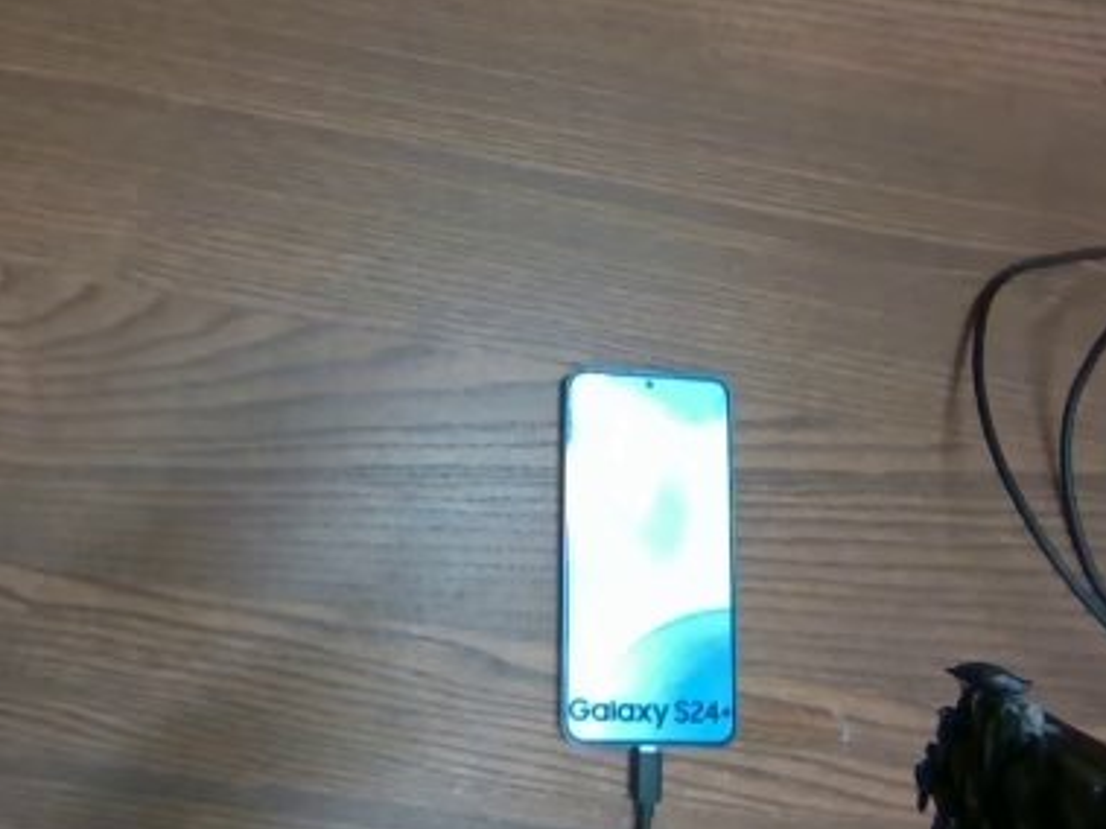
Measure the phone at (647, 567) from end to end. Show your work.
True span: about 15.5 cm
Edge pixels: (647, 375), (647, 742)
Span in the image = 742 - 375 = 367 px
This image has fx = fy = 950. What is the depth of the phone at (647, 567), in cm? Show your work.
Depth = focal length * true span / span in the image = 950 * 15.5 / 367 = 40.1 cm
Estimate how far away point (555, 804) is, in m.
0.390
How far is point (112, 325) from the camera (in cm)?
40.0
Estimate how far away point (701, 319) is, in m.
0.434
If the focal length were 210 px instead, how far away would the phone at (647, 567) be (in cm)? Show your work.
Depth = focal length * true span / span in the image = 210 * 15.5 / 367 = 8.9 cm
